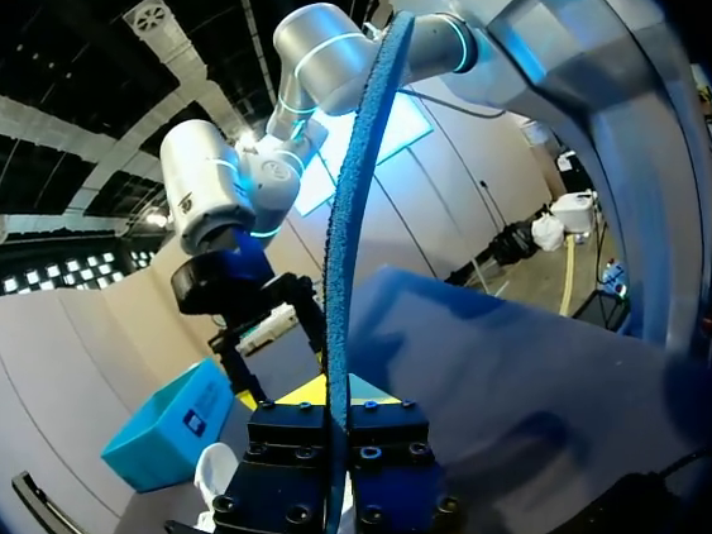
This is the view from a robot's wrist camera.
camera range to pixel <444, 175> ... 218cm
closer: the insole at <349, 253> or pixel <460, 284> ... The insole at <349, 253>
pixel <204, 157> camera distance ... 26cm
